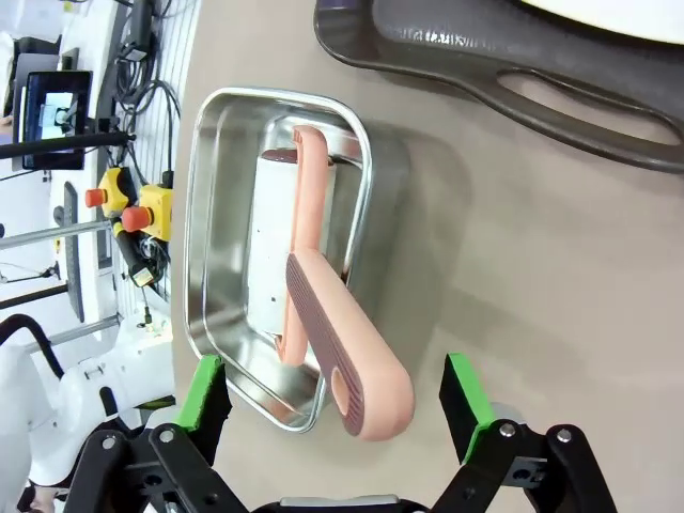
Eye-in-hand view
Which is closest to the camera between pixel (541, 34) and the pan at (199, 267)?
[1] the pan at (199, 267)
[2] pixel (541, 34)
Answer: [2]
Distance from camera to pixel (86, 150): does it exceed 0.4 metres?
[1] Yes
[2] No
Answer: [1]
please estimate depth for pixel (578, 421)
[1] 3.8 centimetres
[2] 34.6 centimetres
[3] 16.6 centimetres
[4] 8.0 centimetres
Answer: [3]
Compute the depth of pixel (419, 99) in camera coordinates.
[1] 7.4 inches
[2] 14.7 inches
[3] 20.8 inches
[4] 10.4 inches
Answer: [1]
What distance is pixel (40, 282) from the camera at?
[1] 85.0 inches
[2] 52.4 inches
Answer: [2]
